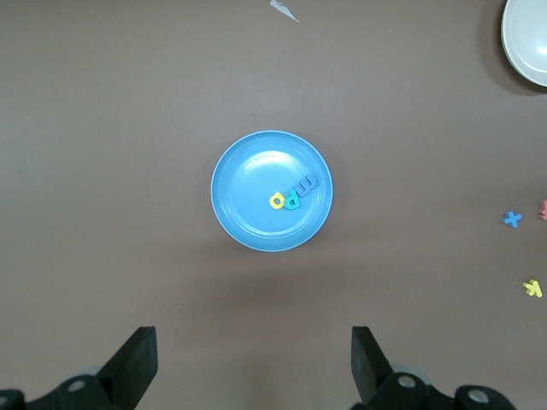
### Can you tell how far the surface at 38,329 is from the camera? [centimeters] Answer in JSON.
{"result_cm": 59}

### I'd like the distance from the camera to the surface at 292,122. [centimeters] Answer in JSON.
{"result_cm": 55}

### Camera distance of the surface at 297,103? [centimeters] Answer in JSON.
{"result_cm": 54}

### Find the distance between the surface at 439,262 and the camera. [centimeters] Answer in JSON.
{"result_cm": 59}

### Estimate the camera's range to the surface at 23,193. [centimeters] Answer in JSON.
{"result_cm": 56}

